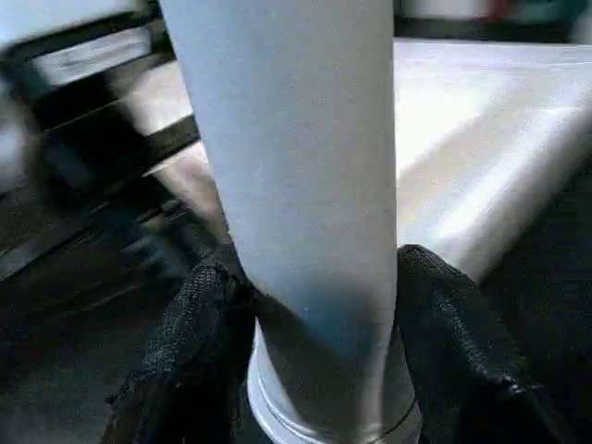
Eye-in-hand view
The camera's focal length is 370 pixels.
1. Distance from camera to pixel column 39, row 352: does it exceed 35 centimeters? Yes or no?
No
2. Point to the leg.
column 288, row 157
